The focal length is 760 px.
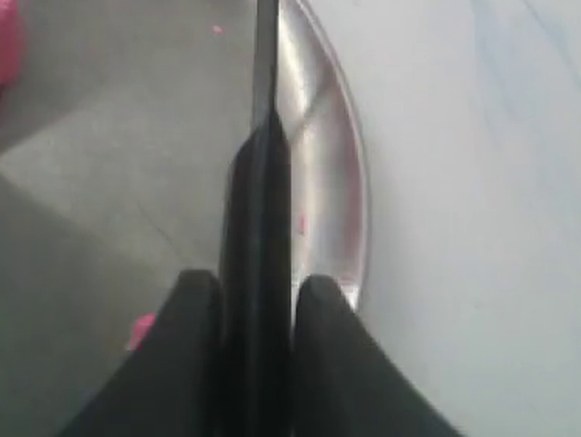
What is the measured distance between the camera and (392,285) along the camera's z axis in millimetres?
260

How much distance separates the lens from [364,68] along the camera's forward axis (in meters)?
0.293

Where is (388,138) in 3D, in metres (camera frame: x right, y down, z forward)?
(0.036, -0.030, 0.283)

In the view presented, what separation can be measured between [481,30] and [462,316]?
0.128m

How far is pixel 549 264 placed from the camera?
0.280 meters

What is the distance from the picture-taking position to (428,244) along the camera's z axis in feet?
0.884

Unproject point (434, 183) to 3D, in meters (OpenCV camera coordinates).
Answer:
(0.053, -0.013, 0.281)

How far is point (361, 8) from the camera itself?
30.3 centimetres

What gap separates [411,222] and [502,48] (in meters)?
0.097

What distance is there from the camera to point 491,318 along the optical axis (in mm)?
264

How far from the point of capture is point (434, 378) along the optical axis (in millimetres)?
249

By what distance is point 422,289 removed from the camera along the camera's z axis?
0.859 ft

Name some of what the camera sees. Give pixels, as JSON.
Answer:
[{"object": "handle", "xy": [251, 330]}]
